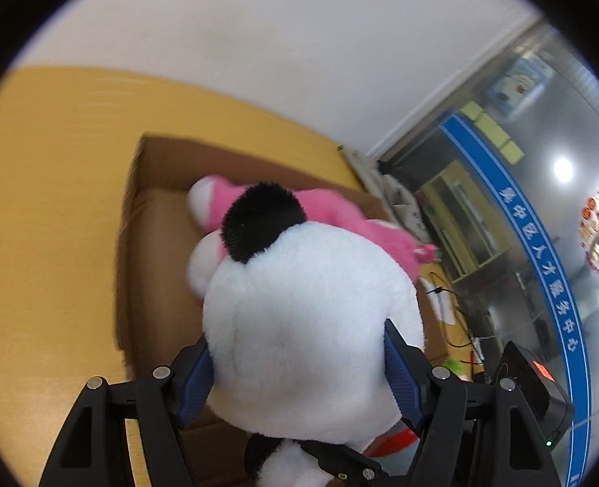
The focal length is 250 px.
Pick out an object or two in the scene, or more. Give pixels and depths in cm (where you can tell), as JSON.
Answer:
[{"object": "glass partition", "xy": [542, 226]}, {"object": "yellow wooden tabletop", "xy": [47, 201]}, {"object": "plain white wall", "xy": [258, 47], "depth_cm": 44.7}]

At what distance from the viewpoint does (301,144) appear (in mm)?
609

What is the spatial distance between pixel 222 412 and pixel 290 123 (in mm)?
707

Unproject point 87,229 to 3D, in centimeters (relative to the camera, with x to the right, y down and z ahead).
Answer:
(-20.3, -1.7, 17.4)

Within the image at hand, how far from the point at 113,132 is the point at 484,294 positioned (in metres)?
1.087

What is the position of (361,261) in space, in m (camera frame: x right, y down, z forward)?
(0.026, 0.008, 0.101)

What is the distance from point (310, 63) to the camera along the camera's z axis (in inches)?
20.71

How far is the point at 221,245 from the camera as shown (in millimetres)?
199

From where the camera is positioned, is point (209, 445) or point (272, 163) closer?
point (209, 445)

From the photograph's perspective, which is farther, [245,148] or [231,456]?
[245,148]

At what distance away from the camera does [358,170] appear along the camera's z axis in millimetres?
700

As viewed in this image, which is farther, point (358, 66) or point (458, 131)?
point (458, 131)

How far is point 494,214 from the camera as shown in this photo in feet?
2.239

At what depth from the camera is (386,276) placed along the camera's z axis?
0.104 metres

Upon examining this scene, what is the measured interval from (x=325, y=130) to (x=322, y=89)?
0.541ft

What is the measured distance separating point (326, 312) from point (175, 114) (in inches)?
17.49

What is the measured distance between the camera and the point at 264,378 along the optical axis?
0.268 ft

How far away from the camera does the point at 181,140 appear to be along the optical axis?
21.9cm
